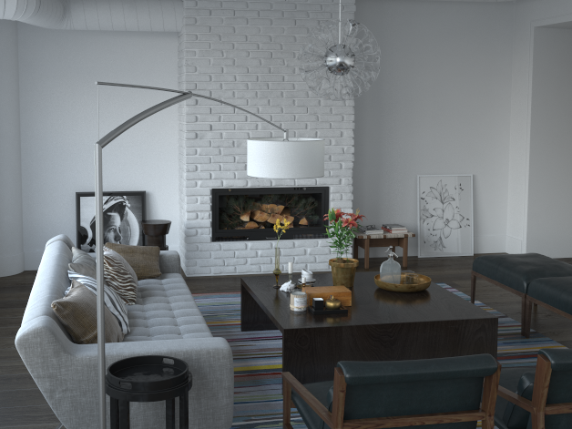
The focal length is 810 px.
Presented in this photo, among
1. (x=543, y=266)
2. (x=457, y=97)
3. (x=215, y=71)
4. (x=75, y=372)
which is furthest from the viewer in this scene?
(x=457, y=97)

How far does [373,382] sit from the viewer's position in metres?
3.06

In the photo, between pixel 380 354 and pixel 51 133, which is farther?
pixel 51 133

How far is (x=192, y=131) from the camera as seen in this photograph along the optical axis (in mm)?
7538

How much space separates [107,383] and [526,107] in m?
6.41

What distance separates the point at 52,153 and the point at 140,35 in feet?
4.75

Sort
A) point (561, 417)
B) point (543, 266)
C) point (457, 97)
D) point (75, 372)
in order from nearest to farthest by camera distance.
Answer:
point (561, 417) < point (75, 372) < point (543, 266) < point (457, 97)

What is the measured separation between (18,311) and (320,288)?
268 cm

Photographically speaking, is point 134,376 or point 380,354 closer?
point 134,376

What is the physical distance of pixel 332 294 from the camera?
504 centimetres

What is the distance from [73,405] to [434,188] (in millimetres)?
5844

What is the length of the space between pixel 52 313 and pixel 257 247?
4046mm

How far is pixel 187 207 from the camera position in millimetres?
7603

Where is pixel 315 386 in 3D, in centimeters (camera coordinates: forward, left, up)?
(393, -14, -83)

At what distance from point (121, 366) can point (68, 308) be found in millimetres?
504

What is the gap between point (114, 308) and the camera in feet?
14.7

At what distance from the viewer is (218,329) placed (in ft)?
19.5

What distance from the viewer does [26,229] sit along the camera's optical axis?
787cm

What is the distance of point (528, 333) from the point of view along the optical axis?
229 inches

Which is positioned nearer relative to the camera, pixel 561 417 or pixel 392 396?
pixel 392 396

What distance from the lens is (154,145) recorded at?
8.05m

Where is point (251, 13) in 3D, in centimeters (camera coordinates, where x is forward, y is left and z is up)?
(750, 32, 189)

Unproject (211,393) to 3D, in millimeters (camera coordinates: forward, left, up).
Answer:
(3787, 346, -833)
